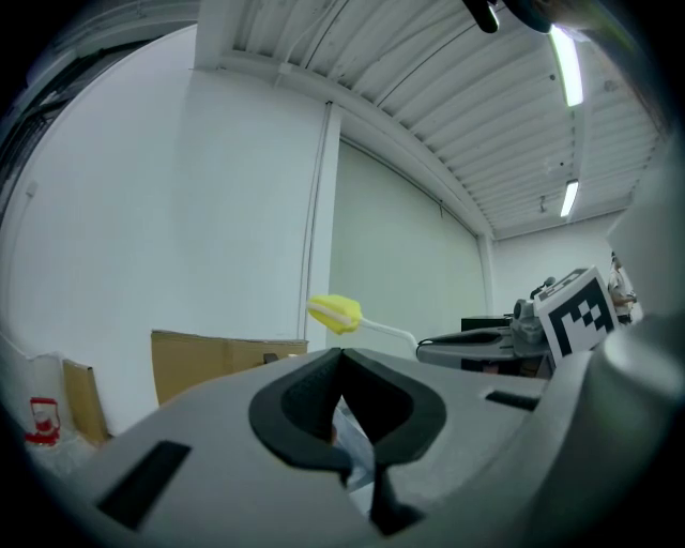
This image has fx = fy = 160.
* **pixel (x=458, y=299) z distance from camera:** 6.8 feet
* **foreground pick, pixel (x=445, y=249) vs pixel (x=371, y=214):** pixel (x=371, y=214)
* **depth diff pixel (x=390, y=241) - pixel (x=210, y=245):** 2.8 feet
